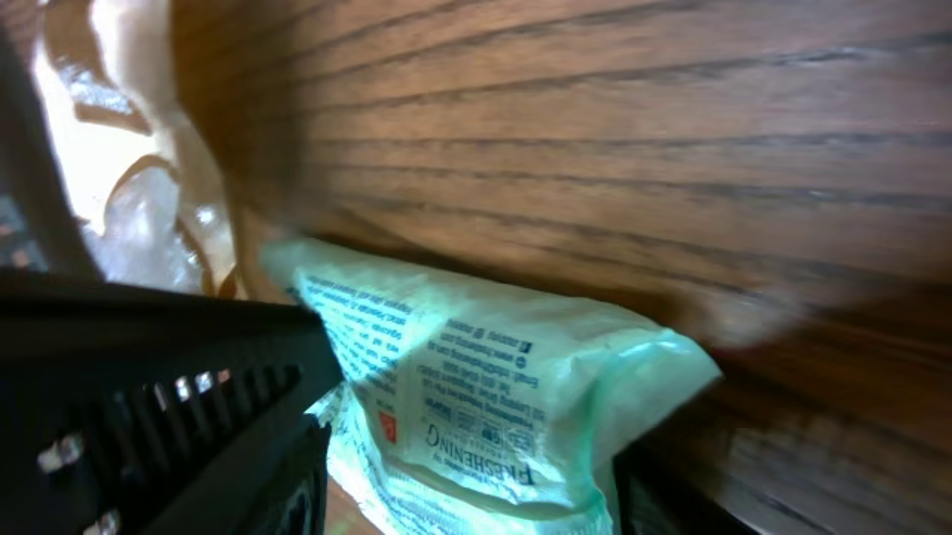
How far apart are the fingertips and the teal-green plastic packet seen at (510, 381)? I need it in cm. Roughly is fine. 3 cm
